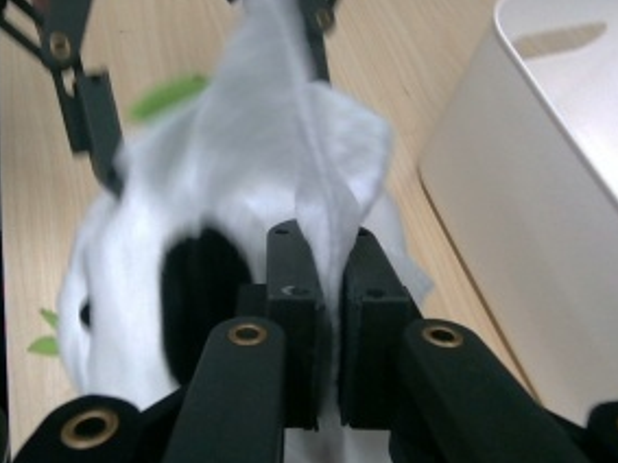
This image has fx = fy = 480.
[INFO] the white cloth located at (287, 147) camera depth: 10 cm.
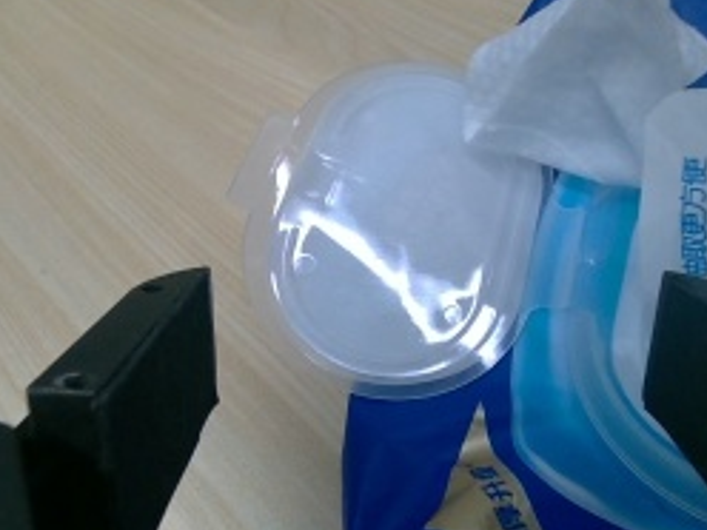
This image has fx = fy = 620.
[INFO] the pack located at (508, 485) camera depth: 11 cm.
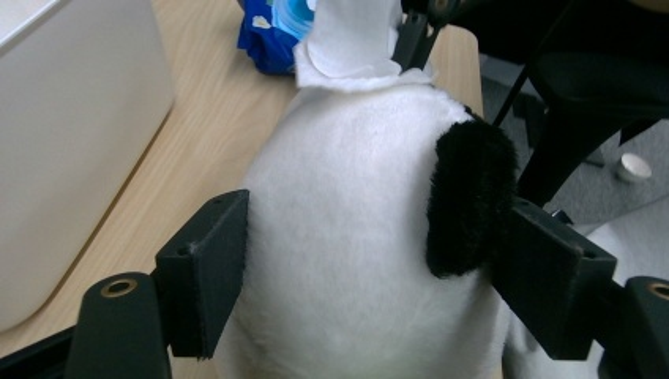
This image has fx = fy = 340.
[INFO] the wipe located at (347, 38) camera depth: 13 cm.
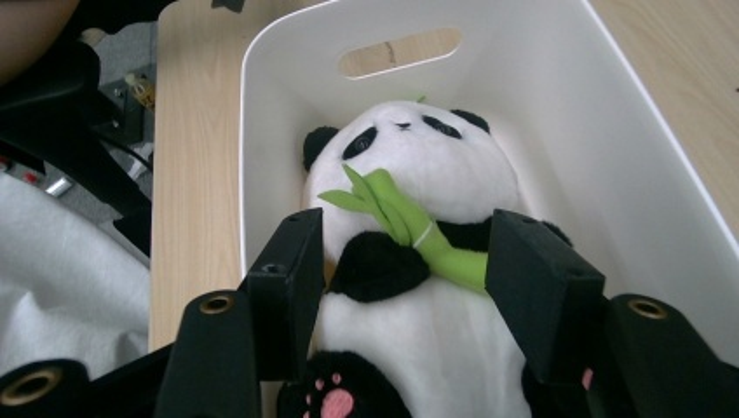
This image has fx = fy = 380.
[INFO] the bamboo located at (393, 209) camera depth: 17 cm.
